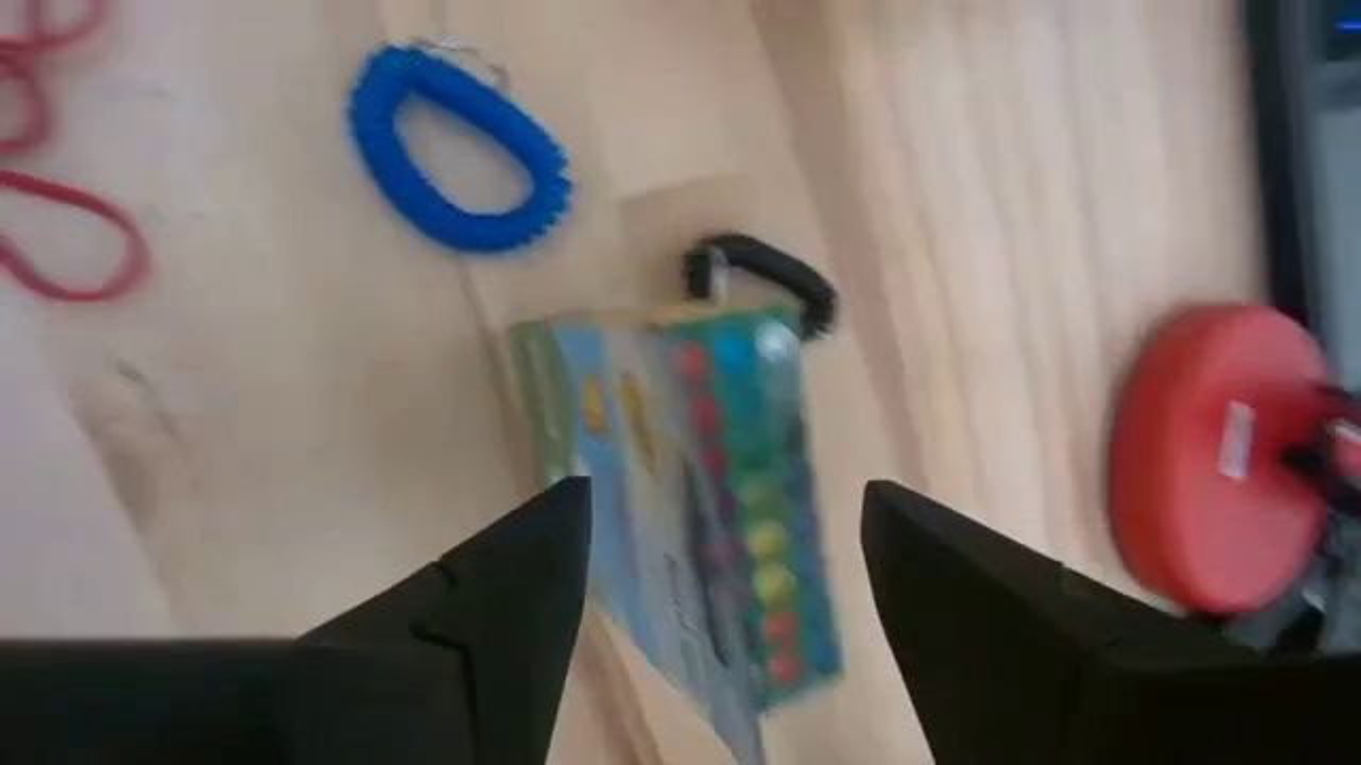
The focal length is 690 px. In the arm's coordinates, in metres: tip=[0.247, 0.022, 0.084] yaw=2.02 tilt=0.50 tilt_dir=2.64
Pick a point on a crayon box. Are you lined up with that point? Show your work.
Crayon box: at (692, 500)
Going straight down, the gripper lands at: (739, 506)
Error right in the picture ≈ -0.008 m
Error up in the picture ≈ 0.002 m
Picture right, in the arm's axes = (cos(yaw), sin(yaw)) = (cos(2.02), sin(2.02)) = (-0.434, 0.901)
Picture up, in the arm's axes = (-sin(yaw), cos(yaw)) = (-0.901, -0.434)
Move = error right · picture right + error up · picture up = -0.008 · (-0.434, 0.901) + 0.002 · (-0.901, -0.434) = (0.002, -0.008) m
Goal = tip + move = (0.247, 0.022) + (0.002, -0.008) = (0.249, 0.014) m
Distance to move = √(0.002² + (-0.008)²) = 0.008 m
Lined up (within 0.02 m)? 0.008 < 0.02, so yes
